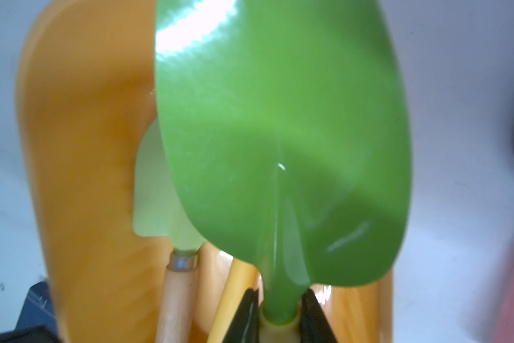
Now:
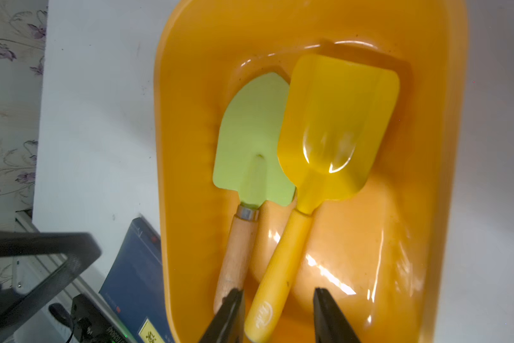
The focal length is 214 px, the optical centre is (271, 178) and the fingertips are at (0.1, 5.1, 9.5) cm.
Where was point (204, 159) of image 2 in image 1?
[120, 204]
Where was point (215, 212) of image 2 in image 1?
[143, 265]
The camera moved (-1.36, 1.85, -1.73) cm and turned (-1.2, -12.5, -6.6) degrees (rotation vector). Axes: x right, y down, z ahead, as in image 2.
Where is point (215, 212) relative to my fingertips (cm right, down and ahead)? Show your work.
In image 1: (143, 265)
Lens distortion: small, but non-square pixels can throw off triangulation
Depth by eye ≈ 19.0 cm
Right of the camera ≈ -5.0 cm
Down from the camera ≈ 2.8 cm
Offset = (right, down, depth) - fingertips = (-5.0, 2.8, 19.0) - (0.1, 5.1, 9.5) = (-5.1, -2.3, 9.5) cm
Is that point where the fingertips would close? no
